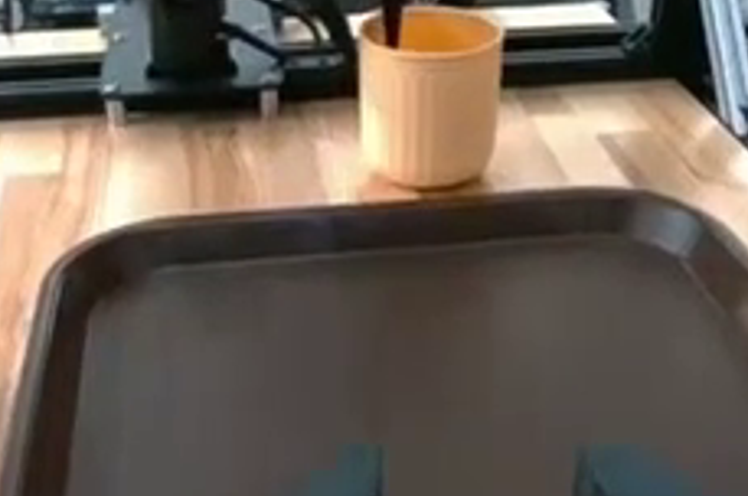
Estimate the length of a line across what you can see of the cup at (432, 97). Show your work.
Physical span ≈ 8.1 cm
Endpoints: (360, 97), (498, 97)
Span in pixels = 498 − 360 = 138 px
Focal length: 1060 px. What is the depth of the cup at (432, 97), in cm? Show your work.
Depth = focal length × physical span / span in pixels = 1060 × 8.1 / 138 = 62.2 cm
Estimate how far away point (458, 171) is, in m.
0.640
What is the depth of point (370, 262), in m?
0.576
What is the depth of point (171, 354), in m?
0.505
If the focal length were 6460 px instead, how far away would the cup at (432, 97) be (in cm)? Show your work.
Depth = focal length × physical span / span in pixels = 6460 × 8.1 / 138 = 379.2 cm
